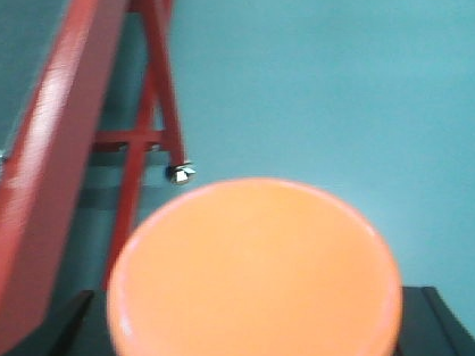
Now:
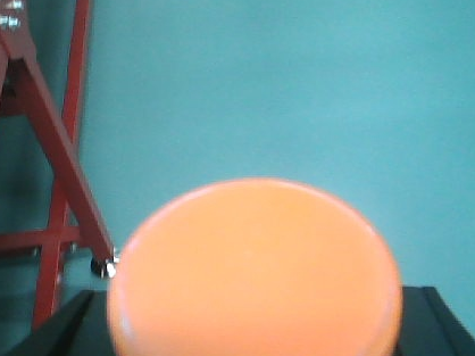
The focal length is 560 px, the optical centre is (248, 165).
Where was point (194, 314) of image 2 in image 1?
moved
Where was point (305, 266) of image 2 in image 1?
moved
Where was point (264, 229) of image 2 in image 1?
moved
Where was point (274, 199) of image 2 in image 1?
moved
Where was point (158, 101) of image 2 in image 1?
[233, 45]
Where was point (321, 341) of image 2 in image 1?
moved
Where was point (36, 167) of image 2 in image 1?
[124, 91]
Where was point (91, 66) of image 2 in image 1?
[176, 12]
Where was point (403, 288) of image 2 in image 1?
on the gripper
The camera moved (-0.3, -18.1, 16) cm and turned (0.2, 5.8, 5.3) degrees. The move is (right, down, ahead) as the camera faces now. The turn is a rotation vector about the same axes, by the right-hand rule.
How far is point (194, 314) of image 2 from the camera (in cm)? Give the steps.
Same point in image 1: it moved, so can't triangulate
Depth by eye ≈ 9.6 cm
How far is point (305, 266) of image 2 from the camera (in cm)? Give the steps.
Same point in image 1: it moved, so can't triangulate
Depth by eye ≈ 10.3 cm
